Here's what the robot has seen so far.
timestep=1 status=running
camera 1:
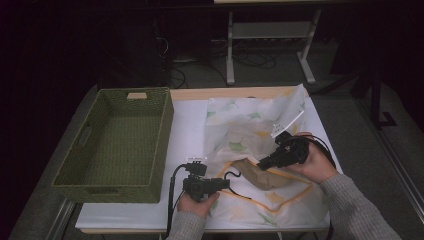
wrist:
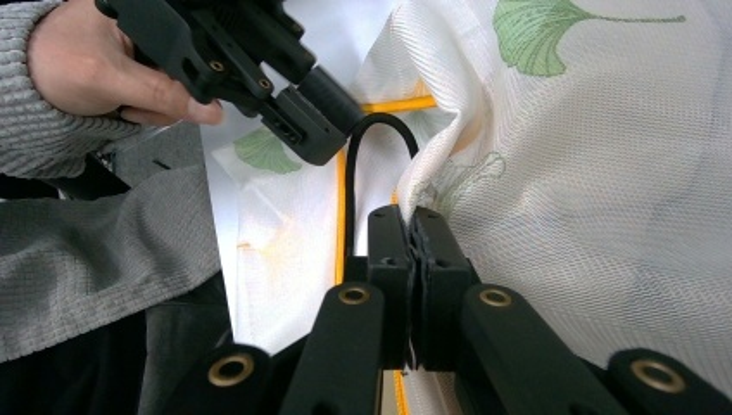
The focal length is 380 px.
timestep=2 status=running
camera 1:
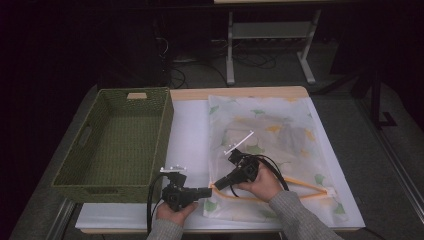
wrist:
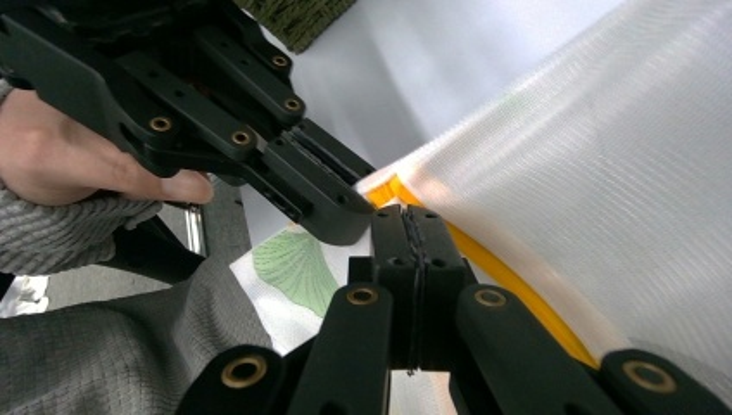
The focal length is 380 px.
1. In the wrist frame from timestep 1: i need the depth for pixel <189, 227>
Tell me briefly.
Roughly 0.403 meters.
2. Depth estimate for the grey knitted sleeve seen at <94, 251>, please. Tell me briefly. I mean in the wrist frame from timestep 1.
0.390 meters, roughly.
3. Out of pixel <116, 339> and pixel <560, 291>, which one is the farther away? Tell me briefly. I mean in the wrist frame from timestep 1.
pixel <116, 339>
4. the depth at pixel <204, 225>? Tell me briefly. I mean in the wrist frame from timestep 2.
Looks like 1.304 meters.
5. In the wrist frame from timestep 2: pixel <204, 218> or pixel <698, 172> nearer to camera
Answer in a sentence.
The nearer one is pixel <698, 172>.
